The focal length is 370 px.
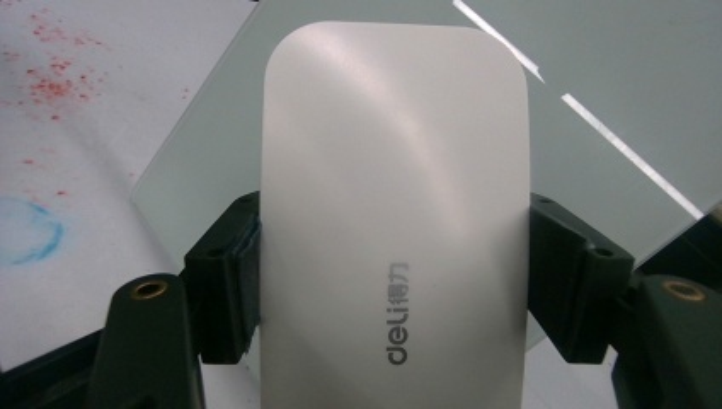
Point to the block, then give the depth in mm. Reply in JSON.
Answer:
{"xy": [397, 205], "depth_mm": 85}

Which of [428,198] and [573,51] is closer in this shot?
[428,198]

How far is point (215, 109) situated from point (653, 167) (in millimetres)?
217

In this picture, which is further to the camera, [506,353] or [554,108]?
[554,108]

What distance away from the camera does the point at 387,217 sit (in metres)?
0.085

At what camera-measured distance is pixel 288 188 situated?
85mm

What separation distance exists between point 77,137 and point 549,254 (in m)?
0.296

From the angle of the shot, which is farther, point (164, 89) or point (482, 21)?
point (164, 89)

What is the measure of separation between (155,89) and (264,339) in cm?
31.1

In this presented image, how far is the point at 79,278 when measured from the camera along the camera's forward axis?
195 millimetres

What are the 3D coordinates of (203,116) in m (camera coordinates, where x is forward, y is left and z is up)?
(0.216, 0.092, 0.051)

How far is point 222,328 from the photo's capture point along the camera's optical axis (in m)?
0.071

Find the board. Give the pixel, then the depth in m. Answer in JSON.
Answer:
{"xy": [613, 103], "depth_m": 0.155}

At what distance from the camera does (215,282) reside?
0.069 metres

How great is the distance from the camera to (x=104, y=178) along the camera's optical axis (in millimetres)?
241

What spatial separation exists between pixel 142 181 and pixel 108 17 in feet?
0.744

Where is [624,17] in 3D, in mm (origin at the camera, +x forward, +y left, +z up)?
(153, -110, 77)

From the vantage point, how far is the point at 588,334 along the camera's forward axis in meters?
0.073

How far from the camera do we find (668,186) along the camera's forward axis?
0.493ft
